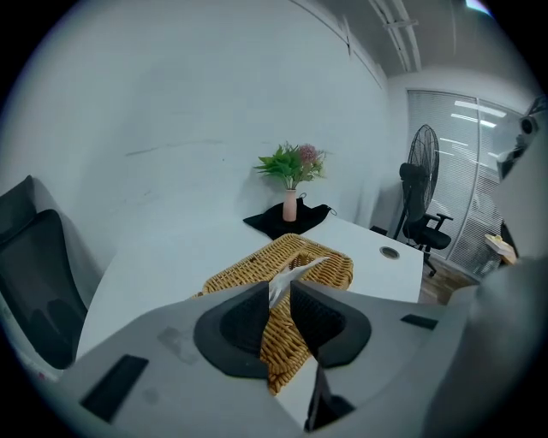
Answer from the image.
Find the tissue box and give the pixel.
(x=330, y=265)
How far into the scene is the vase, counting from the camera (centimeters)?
Roughly 50.4cm
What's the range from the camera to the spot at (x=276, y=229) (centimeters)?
Roughly 42.9cm
